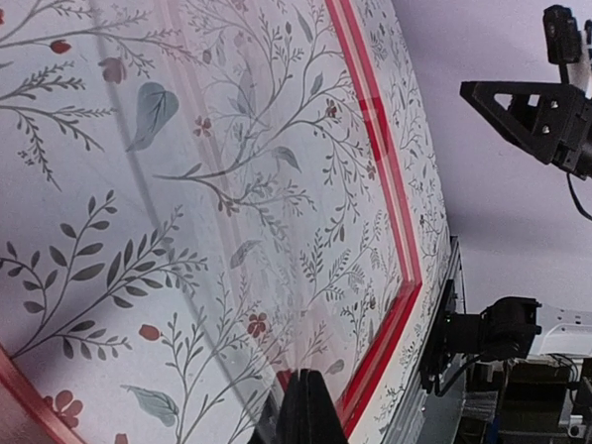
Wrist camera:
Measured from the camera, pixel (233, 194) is 6.4 inches away.
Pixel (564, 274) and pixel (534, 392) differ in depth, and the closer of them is pixel (564, 274).
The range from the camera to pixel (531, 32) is 14.6 inches.
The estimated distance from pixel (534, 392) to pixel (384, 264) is 161.4 inches.
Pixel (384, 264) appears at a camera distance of 12.1 inches.
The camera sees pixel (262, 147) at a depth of 7.1 inches.
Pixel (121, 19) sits 4.4 inches from the camera.
